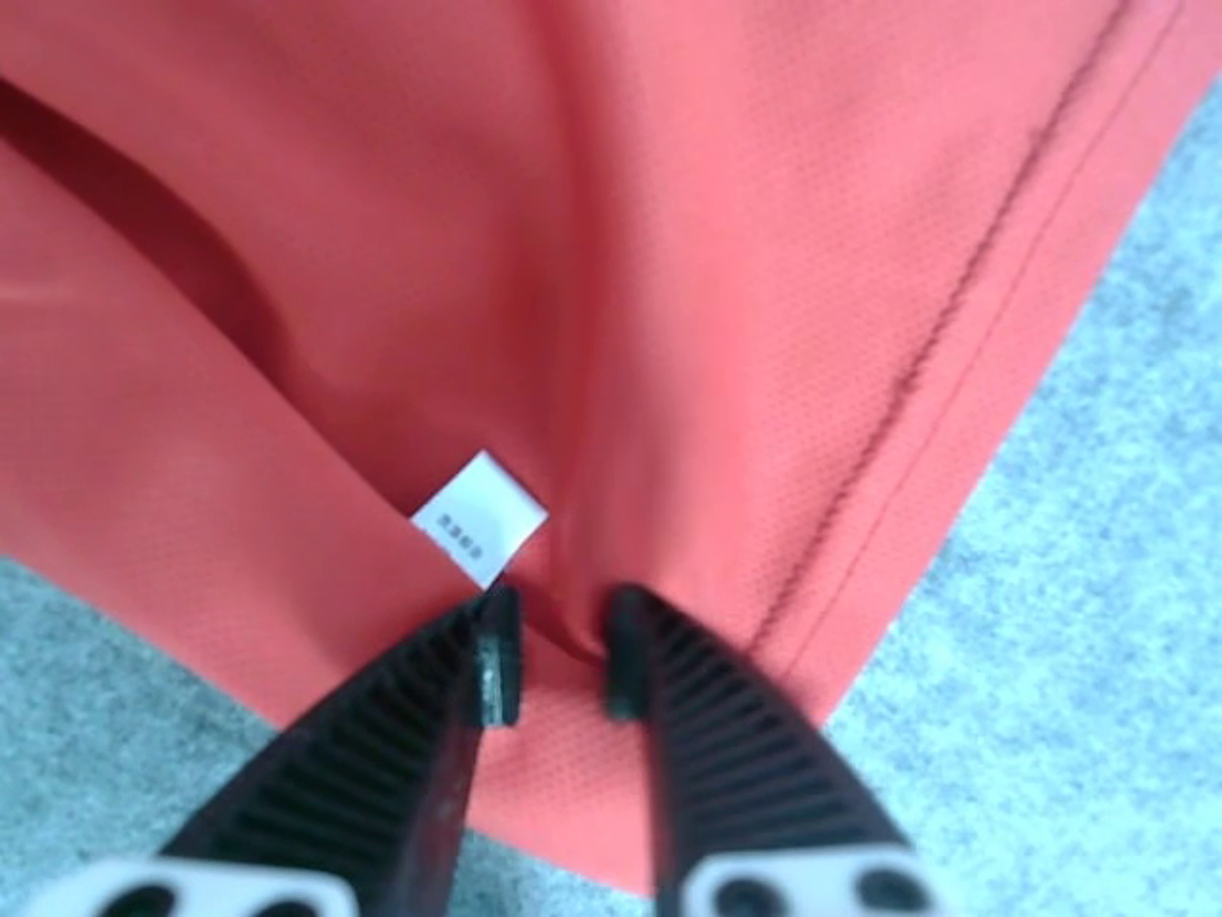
Width across the small white tag at (482, 516), please. Reply in plain English.
The small white tag at (482, 516) is approximately 0.6 in in width.
